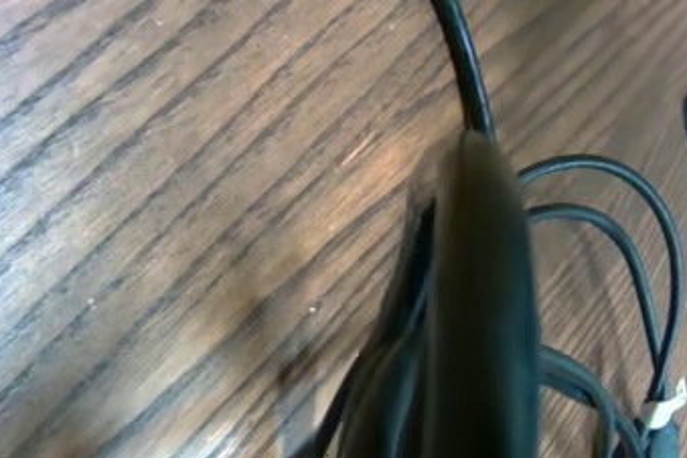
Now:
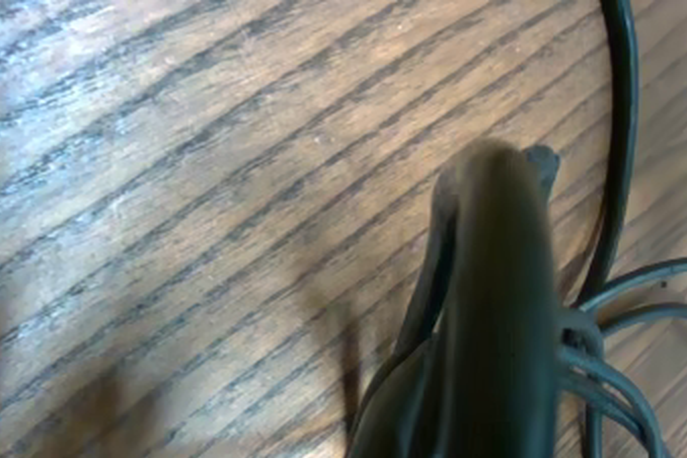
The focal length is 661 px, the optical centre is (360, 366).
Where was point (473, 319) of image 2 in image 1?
on the gripper
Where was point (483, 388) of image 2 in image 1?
on the gripper
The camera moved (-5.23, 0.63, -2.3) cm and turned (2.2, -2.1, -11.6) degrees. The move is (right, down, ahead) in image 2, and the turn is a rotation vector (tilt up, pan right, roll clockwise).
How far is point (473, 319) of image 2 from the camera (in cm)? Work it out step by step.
Same point in image 1: it moves with the camera, so can't triangulate
Depth by eye ≈ 5.3 cm
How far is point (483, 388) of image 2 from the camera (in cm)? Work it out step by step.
Same point in image 1: it moves with the camera, so can't triangulate
Depth by eye ≈ 5.1 cm
